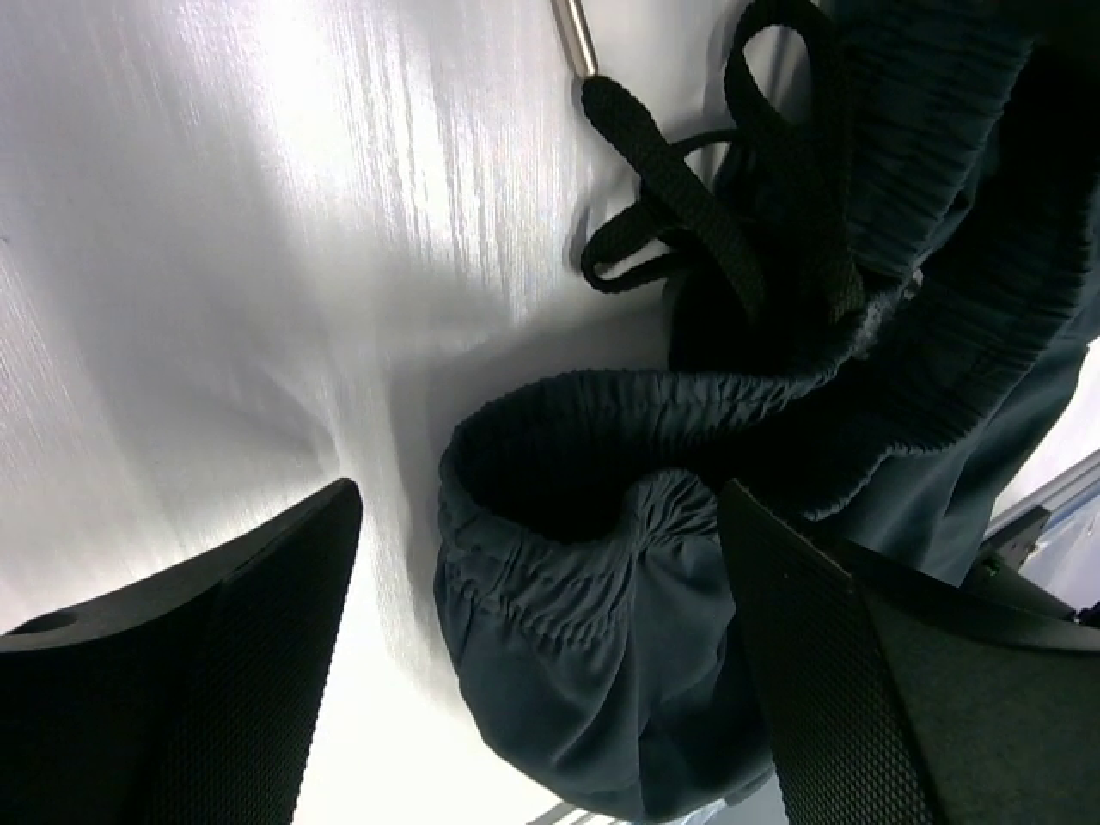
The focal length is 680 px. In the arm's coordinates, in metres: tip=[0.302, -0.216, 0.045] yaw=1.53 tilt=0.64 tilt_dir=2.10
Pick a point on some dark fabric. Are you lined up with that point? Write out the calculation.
Dark fabric: at (590, 623)
Going straight down, the gripper lands at: (536, 498)
Offset right in the image ≈ 0.006 m
Offset up in the image ≈ -0.031 m
Image right, in the arm's axes = (cos(yaw), sin(yaw)) = (cos(1.53), sin(1.53)) = (0.041, 0.999)
Image up, in the arm's axes = (-sin(yaw), cos(yaw)) = (-0.999, 0.041)
Move = offset right * image right + offset up * image up = 0.006 * (0.041, 0.999) + (-0.031) * (-0.999, 0.041) = (0.031, 0.005) m
New position = tip + move = (0.302, -0.216) + (0.031, 0.005) = (0.333, -0.211) m
Length of the move = sqrt(0.031^2 + 0.005^2) = 0.031 m
Lined up (within 0.02 m)? 0.031 >= 0.02, so no
